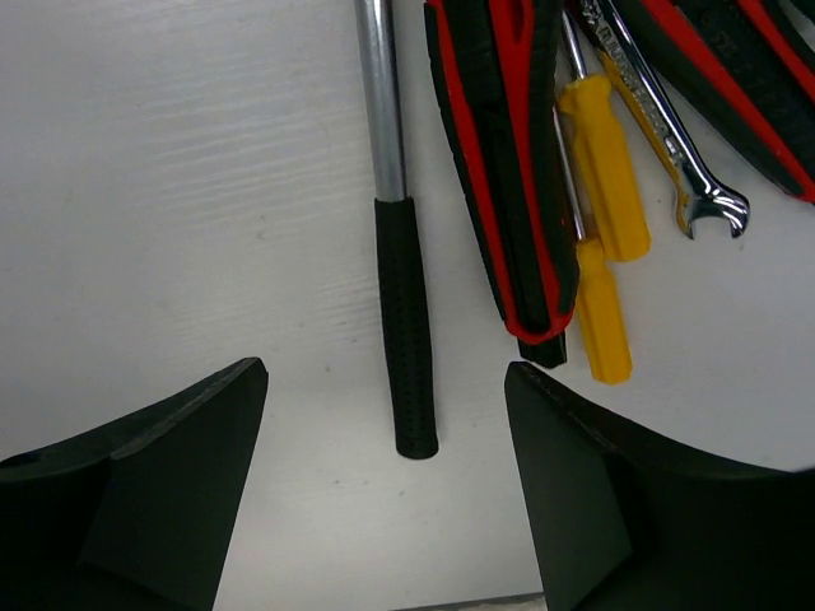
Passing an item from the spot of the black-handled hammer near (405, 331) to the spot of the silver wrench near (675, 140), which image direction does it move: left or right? Right.
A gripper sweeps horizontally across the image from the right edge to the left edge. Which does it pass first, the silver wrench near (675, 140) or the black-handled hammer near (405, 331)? The silver wrench.
